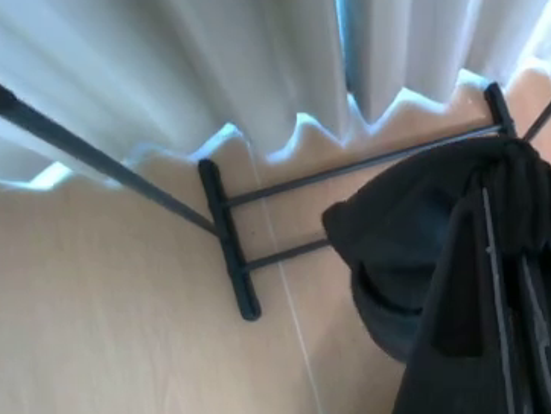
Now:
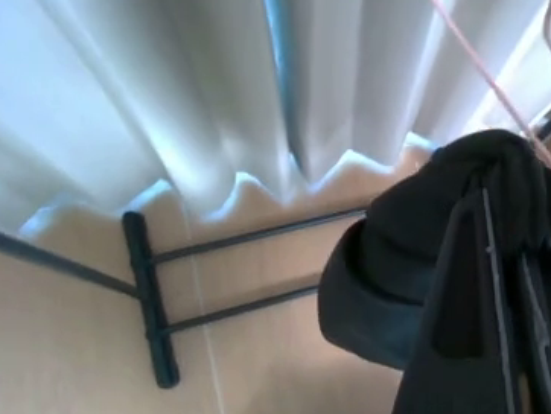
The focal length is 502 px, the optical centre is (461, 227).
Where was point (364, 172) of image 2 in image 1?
[419, 111]
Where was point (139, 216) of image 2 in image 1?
[212, 163]
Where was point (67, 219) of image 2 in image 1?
[147, 166]
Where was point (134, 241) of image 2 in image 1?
[210, 186]
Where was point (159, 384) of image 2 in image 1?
[243, 317]
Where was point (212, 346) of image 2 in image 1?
[287, 282]
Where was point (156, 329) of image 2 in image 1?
[236, 267]
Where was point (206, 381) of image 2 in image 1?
[285, 314]
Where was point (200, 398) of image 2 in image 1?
[281, 329]
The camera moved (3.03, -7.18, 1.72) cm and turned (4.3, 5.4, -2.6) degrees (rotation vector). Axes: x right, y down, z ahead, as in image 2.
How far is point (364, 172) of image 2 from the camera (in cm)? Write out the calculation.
In image 1: (419, 111)
Lens distortion: small
Without the rotation = (419, 111) rotated by (-4.3, -5.4, 2.6) degrees = (376, 146)
Shift in y = 146 − 172 = -26 px
Pixels from centre = 146 − 227 = -81 px
Depth = (focal length × move down − pixels from centre × move ahead) / shift = (502 × (-7.18) − (-81) × 1.72) / (-26) = (-3604.36 − (-139.32)) / (-26) = -3465.04 / (-26) = 133.3 cm
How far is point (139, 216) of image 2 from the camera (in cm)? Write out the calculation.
In image 1: (212, 163)
Lens distortion: small
Without the rotation = (212, 163) rotated by (-4.3, -5.4, 2.6) degrees = (155, 186)
Shift in y = 186 − 216 = -30 px
Pixels from centre = 186 − 227 = -41 px
Depth = (focal length × move down − pixels from centre × move ahead) / shift = (502 × (-7.18) − (-41) × 1.72) / (-30) = (-3604.36 − (-70.52)) / (-30) = -3533.84 / (-30) = 117.8 cm
